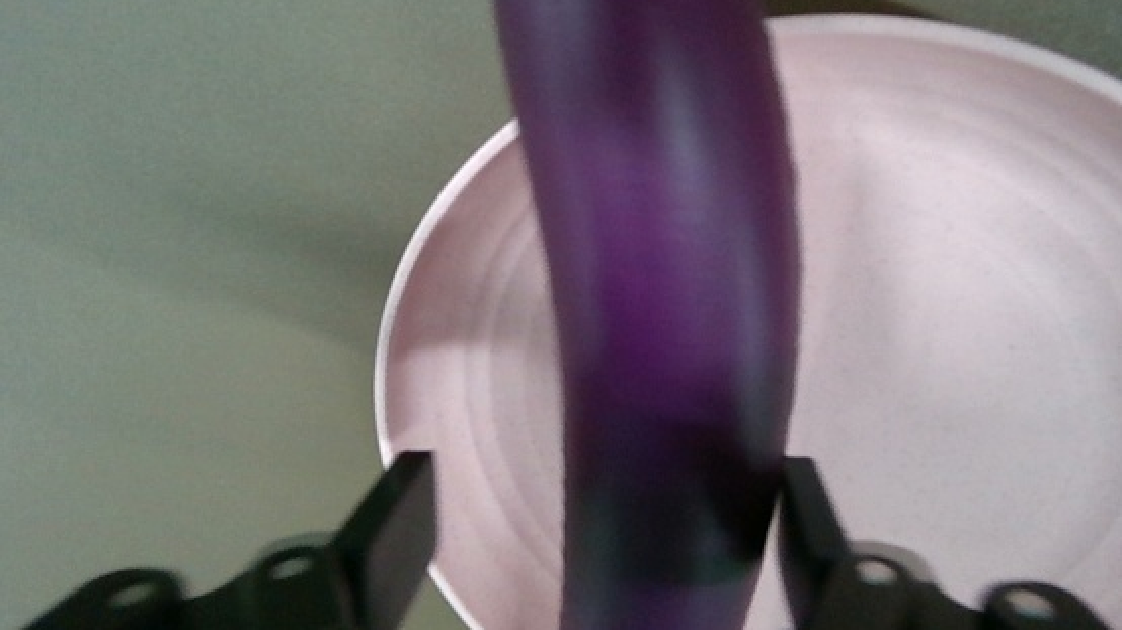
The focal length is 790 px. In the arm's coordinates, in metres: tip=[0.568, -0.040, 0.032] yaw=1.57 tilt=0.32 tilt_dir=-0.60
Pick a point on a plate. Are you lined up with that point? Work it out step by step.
Plate: at (1046, 373)
Spot straight below the gripper: (605, 518)
Gap right in the image: about 0.090 m
Gap up in the image: about 0.025 m
Image right, in the arm's axes = (cos(yaw), sin(yaw)) = (cos(1.57), sin(1.57)) = (0.001, 1.000)
Image up, in the arm's axes = (-sin(yaw), cos(yaw)) = (-1.000, 0.001)
Move = gap right * image right + gap up * image up = 0.090 * (0.001, 1.000) + 0.025 * (-1.000, 0.001) = (-0.025, 0.090) m
New position = tip + move = (0.568, -0.040) + (-0.025, 0.090) = (0.543, 0.050) m
Distance to move = sqrt((-0.025)^2 + 0.090^2) = 0.093 m
Lined up (within 0.02 m)? 0.093 >= 0.02, so no
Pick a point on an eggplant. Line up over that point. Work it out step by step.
Eggplant: at (640, 75)
Spot straight below the gripper: (605, 518)
Gap right in the image: about 0.016 m
Gap up in the image: about 0.096 m
Image right, in the arm's axes = (cos(yaw), sin(yaw)) = (cos(1.57), sin(1.57)) = (0.001, 1.000)
Image up, in the arm's axes = (-sin(yaw), cos(yaw)) = (-1.000, 0.001)
Move = gap right * image right + gap up * image up = 0.016 * (0.001, 1.000) + 0.096 * (-1.000, 0.001) = (-0.096, 0.016) m
New position = tip + move = (0.568, -0.040) + (-0.096, 0.016) = (0.472, -0.024) m
Distance to move = sqrt((-0.096)^2 + 0.016^2) = 0.097 m
Lined up already (within 0.02 m)? 0.097 >= 0.02, so no
